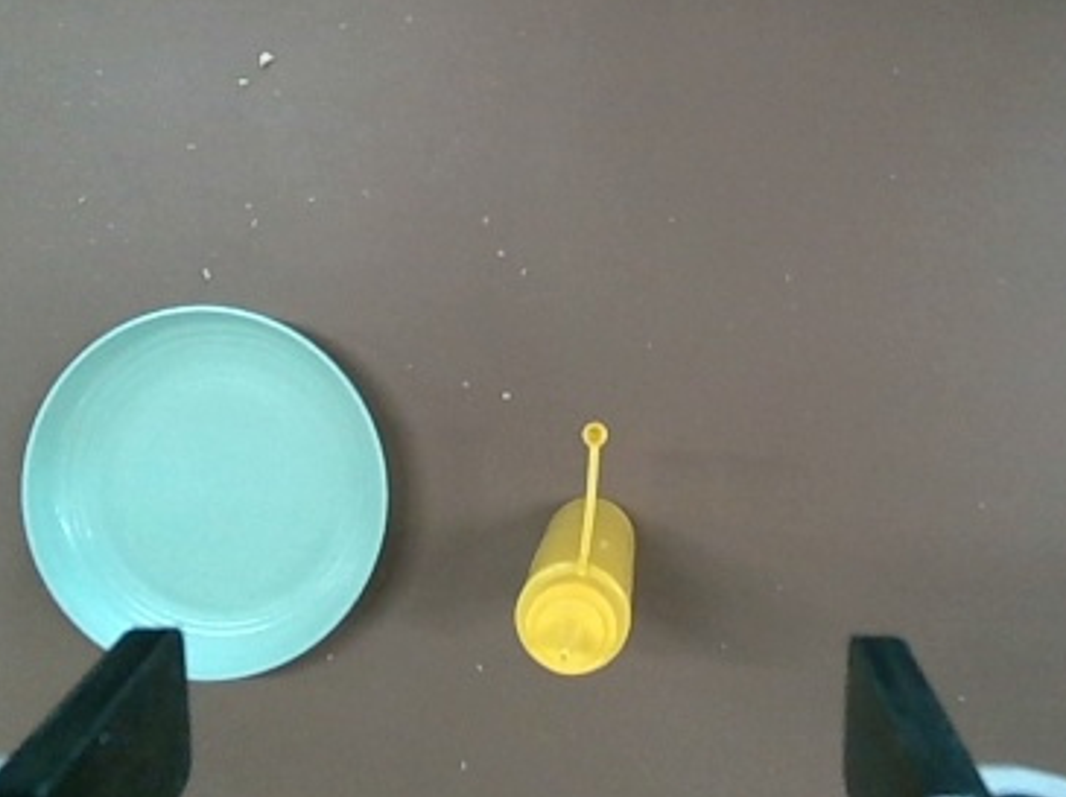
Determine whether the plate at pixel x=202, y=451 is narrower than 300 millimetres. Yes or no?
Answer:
Yes
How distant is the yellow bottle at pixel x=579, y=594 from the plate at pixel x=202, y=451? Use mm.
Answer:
260
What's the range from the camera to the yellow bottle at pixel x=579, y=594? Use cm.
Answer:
46.2
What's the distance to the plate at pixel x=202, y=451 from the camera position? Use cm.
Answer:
61.4
